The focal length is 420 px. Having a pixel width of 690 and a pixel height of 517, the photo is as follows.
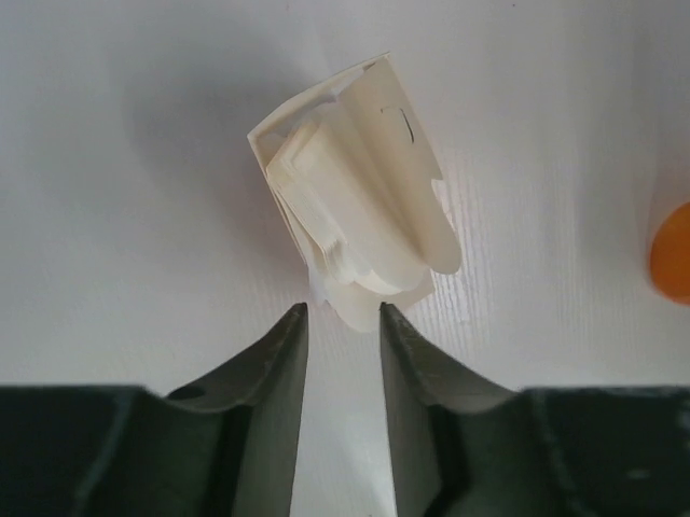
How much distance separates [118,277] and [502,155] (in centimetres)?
26.2

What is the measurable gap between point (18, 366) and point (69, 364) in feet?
0.087

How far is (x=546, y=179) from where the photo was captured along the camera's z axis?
0.303 meters

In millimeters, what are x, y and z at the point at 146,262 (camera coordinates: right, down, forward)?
(-121, 0, 251)

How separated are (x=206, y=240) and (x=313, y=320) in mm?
86

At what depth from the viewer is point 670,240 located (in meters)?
0.328

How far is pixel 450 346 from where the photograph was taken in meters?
0.314

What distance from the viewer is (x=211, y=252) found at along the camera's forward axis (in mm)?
258

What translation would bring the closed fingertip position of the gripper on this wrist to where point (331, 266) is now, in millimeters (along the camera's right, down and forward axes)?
(-5, -16, 21)

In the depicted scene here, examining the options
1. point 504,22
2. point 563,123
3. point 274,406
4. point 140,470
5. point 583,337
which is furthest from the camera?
point 583,337

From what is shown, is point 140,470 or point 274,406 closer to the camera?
point 140,470

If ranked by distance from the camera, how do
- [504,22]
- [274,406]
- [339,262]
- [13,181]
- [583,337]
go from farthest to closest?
[583,337] > [504,22] > [13,181] > [339,262] > [274,406]

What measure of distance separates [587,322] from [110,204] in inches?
13.93

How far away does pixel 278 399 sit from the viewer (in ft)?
0.259

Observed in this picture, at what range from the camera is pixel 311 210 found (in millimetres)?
160

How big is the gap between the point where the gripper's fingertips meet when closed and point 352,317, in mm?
57

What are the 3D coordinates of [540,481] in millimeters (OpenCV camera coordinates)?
(15, 17, 32)

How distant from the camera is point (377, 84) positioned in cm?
14.4

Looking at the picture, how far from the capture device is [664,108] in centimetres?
31.3

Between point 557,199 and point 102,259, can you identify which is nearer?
point 102,259

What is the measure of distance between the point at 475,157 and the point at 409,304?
0.364 ft

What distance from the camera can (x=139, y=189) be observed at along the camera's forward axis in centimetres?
24.2

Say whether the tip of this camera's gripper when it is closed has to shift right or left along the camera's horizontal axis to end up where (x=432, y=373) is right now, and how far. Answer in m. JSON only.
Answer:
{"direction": "right", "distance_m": 0.019}

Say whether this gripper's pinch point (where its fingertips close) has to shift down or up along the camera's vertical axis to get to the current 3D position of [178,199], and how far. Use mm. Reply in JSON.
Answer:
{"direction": "up", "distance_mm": 54}

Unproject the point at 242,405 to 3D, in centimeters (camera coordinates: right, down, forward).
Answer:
(-1.6, 2.2, 6.4)

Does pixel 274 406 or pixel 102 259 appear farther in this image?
pixel 102 259

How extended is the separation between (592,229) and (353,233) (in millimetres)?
233
